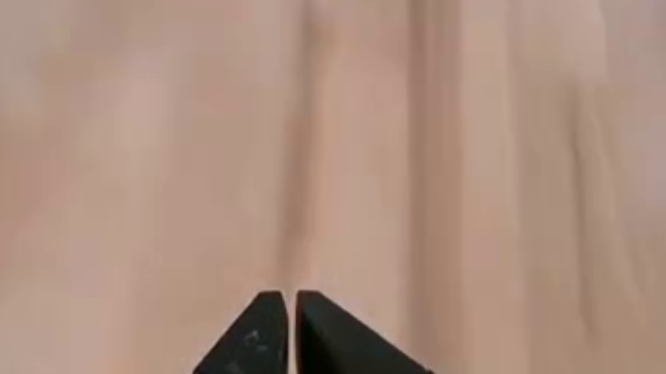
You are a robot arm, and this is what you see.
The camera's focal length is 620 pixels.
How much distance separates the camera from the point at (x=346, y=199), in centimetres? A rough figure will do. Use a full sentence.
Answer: The point at (x=346, y=199) sits 24 cm from the camera.
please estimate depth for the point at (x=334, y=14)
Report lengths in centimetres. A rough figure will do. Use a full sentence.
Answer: Relative to the camera, the point at (x=334, y=14) sits at a depth of 28 cm.
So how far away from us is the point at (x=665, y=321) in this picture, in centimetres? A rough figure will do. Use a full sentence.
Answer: The point at (x=665, y=321) lies at roughly 25 cm from the camera.
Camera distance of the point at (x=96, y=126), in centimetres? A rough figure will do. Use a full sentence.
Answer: The z-distance from the camera to the point at (x=96, y=126) is 23 cm.
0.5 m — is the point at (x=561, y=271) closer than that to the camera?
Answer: yes
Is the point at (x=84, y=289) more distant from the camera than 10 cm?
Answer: yes
